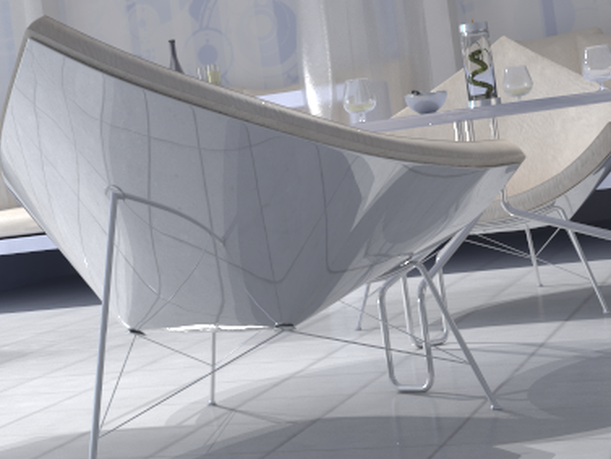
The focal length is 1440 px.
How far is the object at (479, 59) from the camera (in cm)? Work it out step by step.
Edges: (473, 22), (483, 105)
Real size ≈ 17.9 cm
Size in the image = √((483 − 473)² + (105 − 22)²) = 84 px
Distance = focal length × real size ÷ size in the image = 1440 × 17.9 ÷ 84 = 306.9 cm
